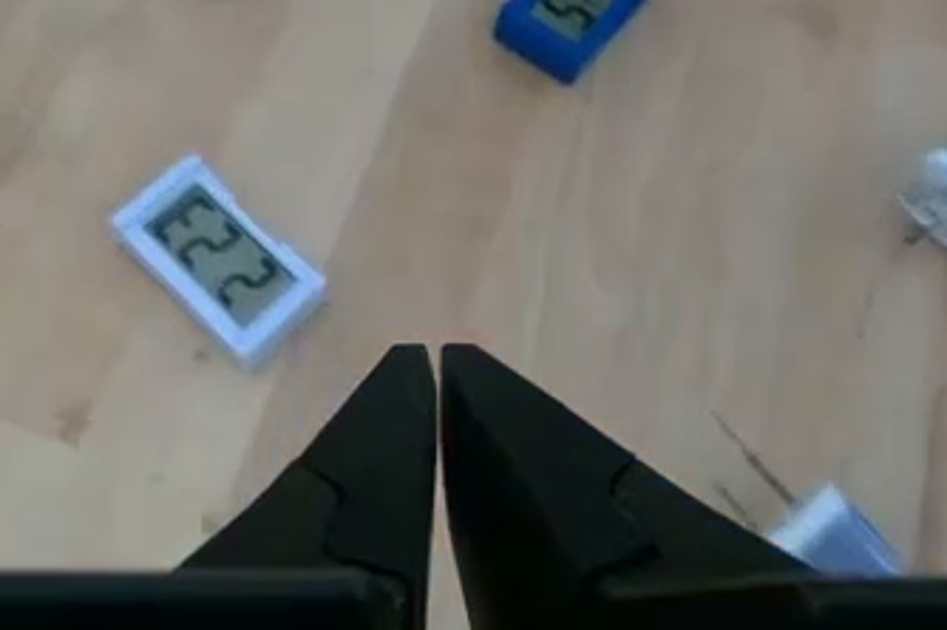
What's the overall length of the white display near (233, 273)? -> 63 millimetres
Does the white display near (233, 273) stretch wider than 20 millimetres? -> yes
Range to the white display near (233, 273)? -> 276 millimetres
